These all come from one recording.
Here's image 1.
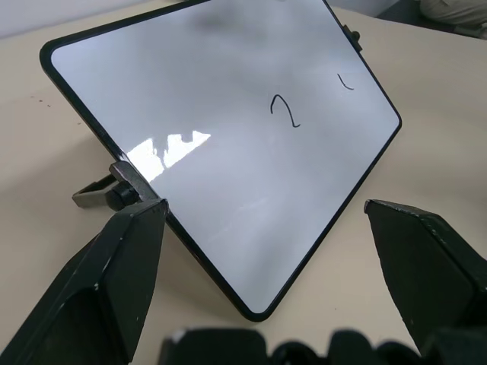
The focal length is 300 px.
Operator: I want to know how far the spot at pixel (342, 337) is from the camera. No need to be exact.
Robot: By my estimate, the spot at pixel (342, 337) is 57 mm from the camera.
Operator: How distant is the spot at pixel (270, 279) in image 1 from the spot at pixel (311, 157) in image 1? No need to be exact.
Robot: Measured in 3D, the distance from the spot at pixel (311, 157) in image 1 to the spot at pixel (270, 279) in image 1 is 91 mm.
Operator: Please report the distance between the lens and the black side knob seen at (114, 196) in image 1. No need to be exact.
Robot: The camera depth at the black side knob seen at (114, 196) in image 1 is 137 mm.
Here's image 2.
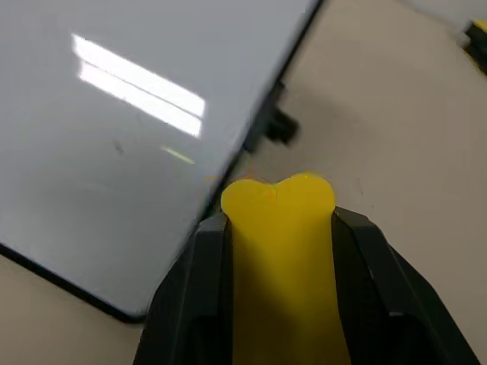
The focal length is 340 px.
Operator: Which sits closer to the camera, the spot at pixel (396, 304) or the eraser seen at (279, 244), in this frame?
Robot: Looking at the spot at pixel (396, 304) and the eraser seen at (279, 244), what sits nearer the lens is the spot at pixel (396, 304).
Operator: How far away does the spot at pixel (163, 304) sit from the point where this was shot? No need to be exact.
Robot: Along the camera's viewing axis, the spot at pixel (163, 304) is 64 mm out.
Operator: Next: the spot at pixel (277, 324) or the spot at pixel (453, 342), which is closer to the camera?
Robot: Comparing the spot at pixel (277, 324) with the spot at pixel (453, 342), the nearer to the camera is the spot at pixel (453, 342).
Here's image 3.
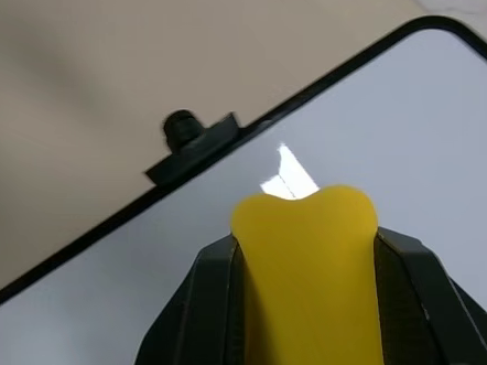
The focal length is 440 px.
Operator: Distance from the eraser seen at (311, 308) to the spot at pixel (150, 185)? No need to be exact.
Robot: The spot at pixel (150, 185) and the eraser seen at (311, 308) sit about 69 mm from each other.
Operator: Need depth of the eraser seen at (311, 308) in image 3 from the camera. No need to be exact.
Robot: In camera coordinates, the eraser seen at (311, 308) in image 3 has a depth of 87 mm.
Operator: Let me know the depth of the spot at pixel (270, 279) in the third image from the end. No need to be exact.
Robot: The depth of the spot at pixel (270, 279) in the third image from the end is 171 mm.
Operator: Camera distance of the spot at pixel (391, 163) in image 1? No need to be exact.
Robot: The range from the camera to the spot at pixel (391, 163) in image 1 is 255 mm.
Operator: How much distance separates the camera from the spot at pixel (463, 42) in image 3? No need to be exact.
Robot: The spot at pixel (463, 42) in image 3 lies at roughly 135 mm from the camera.
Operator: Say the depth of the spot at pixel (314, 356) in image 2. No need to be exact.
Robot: The estimated depth of the spot at pixel (314, 356) in image 2 from the camera is 83 mm.
